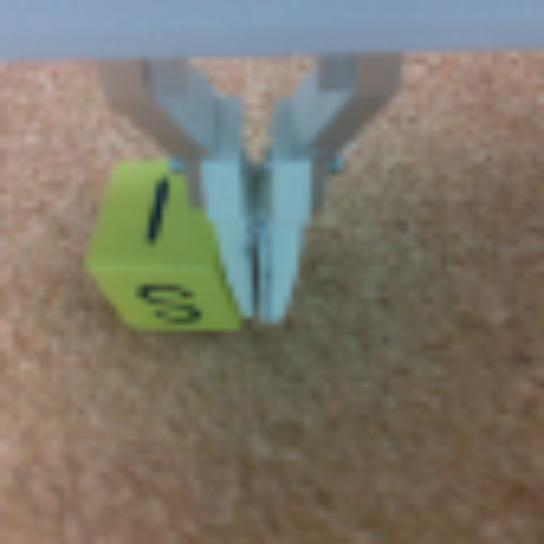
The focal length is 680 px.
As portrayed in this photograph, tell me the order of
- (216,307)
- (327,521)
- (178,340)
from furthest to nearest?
(216,307), (178,340), (327,521)

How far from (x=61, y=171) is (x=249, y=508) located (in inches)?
4.94

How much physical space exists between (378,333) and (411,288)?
0.02m

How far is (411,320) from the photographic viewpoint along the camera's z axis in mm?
197

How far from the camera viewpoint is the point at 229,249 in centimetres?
22.6

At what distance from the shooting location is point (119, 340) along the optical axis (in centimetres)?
19.7

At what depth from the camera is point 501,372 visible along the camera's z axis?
0.619 ft

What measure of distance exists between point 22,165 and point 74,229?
0.109ft

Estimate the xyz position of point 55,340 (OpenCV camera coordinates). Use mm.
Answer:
(-64, 19, 197)

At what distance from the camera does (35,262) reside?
21.0cm

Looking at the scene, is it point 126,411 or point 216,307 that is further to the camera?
point 216,307

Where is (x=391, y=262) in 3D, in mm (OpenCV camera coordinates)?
(34, -3, 207)

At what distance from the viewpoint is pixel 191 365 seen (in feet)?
0.63

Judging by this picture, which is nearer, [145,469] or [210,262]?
[145,469]

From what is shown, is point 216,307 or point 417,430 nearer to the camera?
point 417,430

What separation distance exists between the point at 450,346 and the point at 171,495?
0.09 m

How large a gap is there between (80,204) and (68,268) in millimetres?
24

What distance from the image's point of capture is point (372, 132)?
0.23 metres

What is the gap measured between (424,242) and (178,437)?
0.09 m

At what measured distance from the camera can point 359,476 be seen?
0.18m

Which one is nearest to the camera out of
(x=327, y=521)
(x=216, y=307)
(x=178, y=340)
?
(x=327, y=521)

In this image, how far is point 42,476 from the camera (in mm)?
179

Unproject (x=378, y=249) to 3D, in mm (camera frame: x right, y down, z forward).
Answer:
(31, -7, 209)
